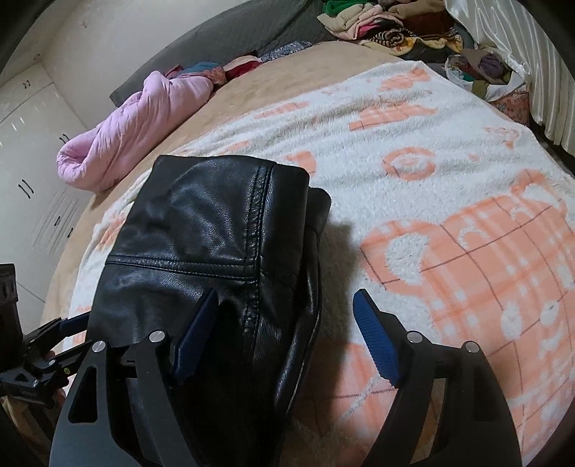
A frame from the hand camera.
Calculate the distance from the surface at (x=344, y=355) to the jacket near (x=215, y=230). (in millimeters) 119 millimeters
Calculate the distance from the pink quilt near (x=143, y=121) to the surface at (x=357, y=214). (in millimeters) 1000 millimeters
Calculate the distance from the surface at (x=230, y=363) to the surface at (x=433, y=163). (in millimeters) 252 millimeters
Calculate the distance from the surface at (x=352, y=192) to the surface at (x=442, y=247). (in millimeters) 104 millimeters
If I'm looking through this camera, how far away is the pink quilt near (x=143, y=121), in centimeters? 73 centimeters
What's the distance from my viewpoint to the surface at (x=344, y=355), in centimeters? 13 centimeters
